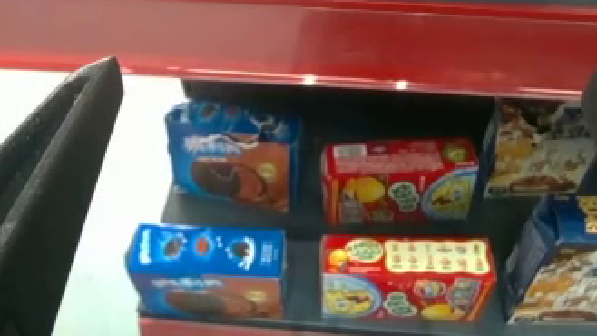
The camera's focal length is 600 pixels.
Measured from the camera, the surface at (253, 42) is 24 cm away.
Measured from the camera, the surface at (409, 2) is 22 cm away.
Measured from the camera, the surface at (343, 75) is 24 cm away.
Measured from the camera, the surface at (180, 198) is 58 cm away.
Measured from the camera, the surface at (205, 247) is 47 cm away.
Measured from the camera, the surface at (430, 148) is 52 cm away.
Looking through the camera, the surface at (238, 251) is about 47 cm away.
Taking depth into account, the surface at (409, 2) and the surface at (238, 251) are 29 cm apart.
